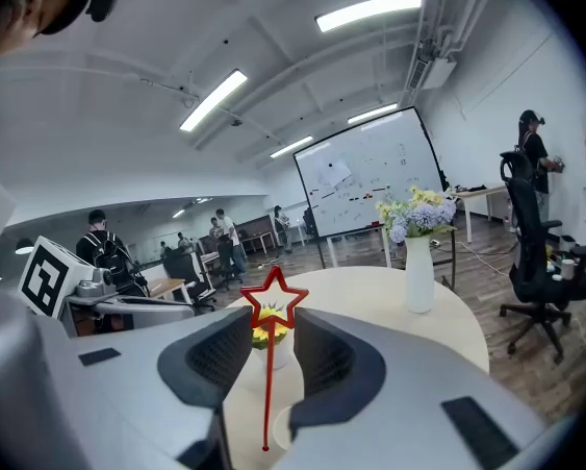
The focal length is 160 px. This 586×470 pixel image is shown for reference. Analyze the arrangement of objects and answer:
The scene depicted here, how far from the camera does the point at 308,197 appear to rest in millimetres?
1497

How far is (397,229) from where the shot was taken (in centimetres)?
35.5

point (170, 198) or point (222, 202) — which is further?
point (222, 202)

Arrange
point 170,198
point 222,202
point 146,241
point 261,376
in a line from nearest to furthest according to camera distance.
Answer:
point 261,376 < point 170,198 < point 146,241 < point 222,202

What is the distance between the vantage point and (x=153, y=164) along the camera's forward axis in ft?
6.921

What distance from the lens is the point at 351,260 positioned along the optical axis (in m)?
2.826

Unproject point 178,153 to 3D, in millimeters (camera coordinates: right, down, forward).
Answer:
(-2364, -1705, 2549)

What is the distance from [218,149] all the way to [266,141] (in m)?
1.319

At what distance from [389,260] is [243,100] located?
11.025 feet

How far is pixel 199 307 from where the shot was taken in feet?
7.580

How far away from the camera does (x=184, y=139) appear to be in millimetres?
2609

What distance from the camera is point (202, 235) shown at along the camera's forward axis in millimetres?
4513

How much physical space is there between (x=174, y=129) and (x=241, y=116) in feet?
4.561

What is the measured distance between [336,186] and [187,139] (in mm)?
3402

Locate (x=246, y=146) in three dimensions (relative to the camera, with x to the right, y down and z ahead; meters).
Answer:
(-1.242, -2.417, 3.793)

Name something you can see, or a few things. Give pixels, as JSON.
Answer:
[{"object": "star stick", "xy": [269, 385]}]

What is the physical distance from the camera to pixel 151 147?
2.041 meters

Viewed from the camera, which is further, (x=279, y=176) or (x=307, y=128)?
(x=279, y=176)
